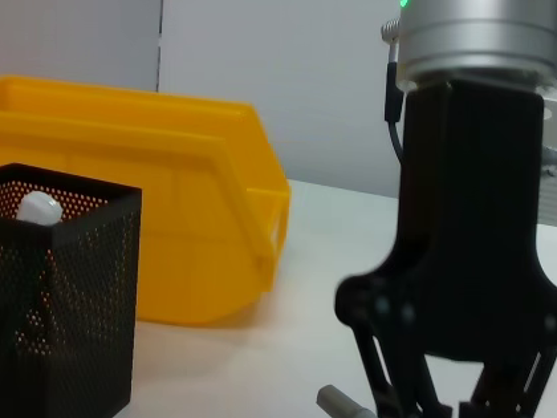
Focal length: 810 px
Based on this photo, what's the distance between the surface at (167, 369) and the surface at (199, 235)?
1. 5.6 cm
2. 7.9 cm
2
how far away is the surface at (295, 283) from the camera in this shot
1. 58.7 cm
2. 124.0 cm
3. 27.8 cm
1
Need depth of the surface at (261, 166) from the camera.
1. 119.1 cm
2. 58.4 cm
2
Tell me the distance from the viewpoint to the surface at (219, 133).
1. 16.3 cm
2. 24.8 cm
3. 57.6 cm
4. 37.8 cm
3
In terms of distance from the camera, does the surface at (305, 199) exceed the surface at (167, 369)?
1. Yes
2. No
1
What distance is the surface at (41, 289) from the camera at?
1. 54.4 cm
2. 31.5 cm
2
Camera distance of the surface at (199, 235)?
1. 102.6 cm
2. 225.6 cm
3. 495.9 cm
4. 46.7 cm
4
